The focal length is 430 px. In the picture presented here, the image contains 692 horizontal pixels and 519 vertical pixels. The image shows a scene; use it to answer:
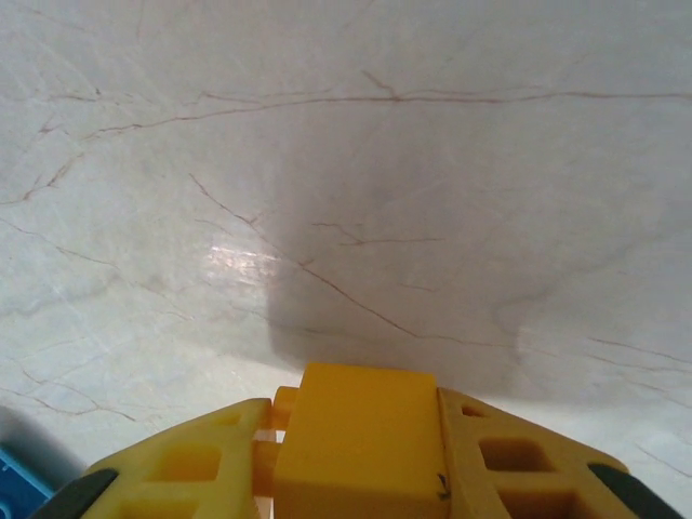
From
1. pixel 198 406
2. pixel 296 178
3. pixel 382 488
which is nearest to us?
pixel 382 488

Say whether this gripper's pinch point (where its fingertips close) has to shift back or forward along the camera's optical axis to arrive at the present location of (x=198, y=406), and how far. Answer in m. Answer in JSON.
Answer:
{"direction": "forward", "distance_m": 0.025}

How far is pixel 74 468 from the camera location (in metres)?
0.14

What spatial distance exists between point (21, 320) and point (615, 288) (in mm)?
148

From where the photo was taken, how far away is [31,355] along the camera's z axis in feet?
0.40

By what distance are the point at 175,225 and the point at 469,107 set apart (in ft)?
0.22

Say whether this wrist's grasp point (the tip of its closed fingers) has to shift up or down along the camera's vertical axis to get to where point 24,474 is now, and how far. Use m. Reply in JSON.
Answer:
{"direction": "down", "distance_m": 0.030}

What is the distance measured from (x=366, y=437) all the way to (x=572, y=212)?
57mm

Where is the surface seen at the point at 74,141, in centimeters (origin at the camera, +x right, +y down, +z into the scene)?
(-5.9, -2.6, 9.2)

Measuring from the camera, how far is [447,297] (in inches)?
3.60

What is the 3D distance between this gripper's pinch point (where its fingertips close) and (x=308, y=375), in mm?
13

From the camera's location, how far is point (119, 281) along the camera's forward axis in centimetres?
10.5

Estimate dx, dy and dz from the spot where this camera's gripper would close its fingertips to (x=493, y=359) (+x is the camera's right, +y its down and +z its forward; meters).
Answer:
(0.033, -0.013, 0.003)

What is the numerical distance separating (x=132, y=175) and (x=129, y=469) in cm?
6.0

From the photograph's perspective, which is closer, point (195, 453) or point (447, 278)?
point (195, 453)

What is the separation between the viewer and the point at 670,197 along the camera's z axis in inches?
2.99

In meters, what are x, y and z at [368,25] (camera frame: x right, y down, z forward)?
(0.005, -0.041, 0.074)

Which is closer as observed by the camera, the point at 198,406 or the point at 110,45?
the point at 110,45

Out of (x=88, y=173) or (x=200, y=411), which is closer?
(x=88, y=173)

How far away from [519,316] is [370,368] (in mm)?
35

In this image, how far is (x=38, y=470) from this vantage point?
0.14 m

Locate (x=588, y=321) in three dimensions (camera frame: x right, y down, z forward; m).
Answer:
(0.052, 0.013, 0.088)

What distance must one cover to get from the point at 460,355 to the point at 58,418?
123 mm

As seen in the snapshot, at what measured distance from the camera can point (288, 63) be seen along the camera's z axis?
7.8 centimetres

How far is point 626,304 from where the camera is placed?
0.09 metres

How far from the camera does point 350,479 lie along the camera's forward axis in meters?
0.07

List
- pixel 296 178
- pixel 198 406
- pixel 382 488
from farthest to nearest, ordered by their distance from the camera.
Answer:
pixel 198 406 > pixel 296 178 > pixel 382 488
